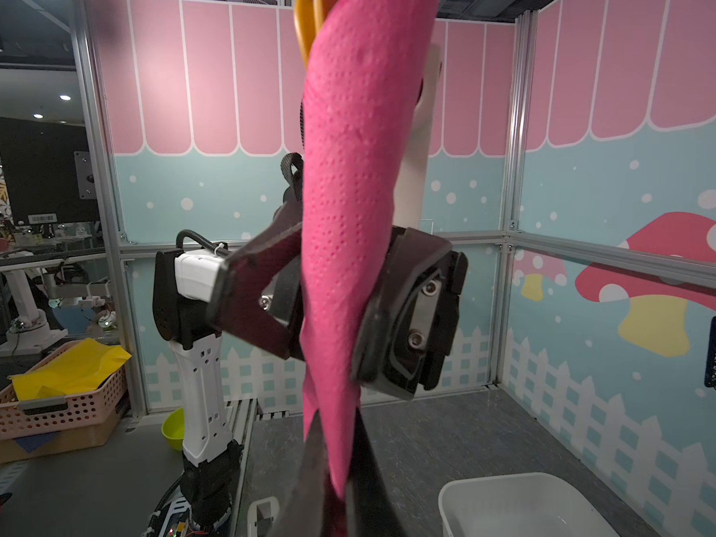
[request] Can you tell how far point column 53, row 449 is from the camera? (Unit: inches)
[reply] Point column 53, row 449 has a depth from the camera of 24.8 inches.
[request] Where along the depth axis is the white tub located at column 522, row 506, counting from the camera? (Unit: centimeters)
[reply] From the lens, the white tub located at column 522, row 506 is about 56.7 centimeters away.
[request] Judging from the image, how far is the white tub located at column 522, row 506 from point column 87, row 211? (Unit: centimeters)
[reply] The direct distance between the white tub located at column 522, row 506 and point column 87, row 211 works out to 116.1 centimeters.
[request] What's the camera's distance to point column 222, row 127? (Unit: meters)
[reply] Point column 222, row 127 has a depth from the camera of 0.682 meters.
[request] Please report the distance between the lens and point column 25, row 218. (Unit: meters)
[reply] The range from the camera to point column 25, row 218 is 0.660 meters.
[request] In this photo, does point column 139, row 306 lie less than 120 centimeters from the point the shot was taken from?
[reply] Yes
